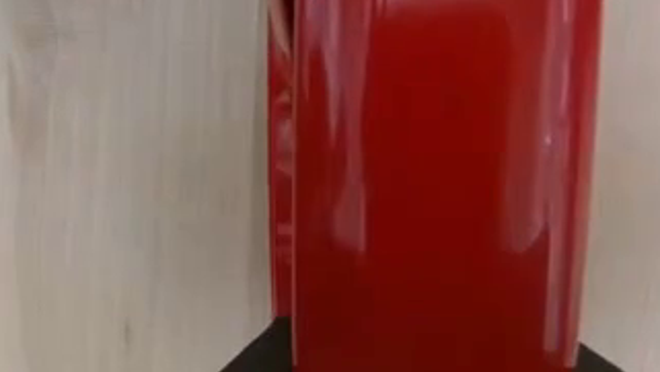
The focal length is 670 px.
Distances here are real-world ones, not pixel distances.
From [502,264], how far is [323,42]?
29mm

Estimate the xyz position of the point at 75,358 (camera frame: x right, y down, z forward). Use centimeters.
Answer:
(-5.2, 3.6, 13.6)

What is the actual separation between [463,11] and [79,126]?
8.5 cm

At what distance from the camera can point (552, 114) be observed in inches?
2.61

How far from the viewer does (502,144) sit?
0.07 m

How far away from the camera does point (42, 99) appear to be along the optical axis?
125mm

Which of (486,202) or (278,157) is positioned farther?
(278,157)

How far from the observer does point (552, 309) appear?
68 millimetres

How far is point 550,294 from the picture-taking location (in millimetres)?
68

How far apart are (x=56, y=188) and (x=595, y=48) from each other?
10.1 centimetres

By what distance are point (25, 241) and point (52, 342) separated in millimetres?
22

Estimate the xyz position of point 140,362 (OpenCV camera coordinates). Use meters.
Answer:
(-0.039, 0.036, 0.135)

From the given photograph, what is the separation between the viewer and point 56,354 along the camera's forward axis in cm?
13.6

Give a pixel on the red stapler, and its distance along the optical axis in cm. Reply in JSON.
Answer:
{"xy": [434, 165], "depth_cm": 6.7}

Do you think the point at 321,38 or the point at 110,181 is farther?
the point at 110,181

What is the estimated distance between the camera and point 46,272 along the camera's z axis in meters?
0.13

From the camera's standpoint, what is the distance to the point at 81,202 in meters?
0.13
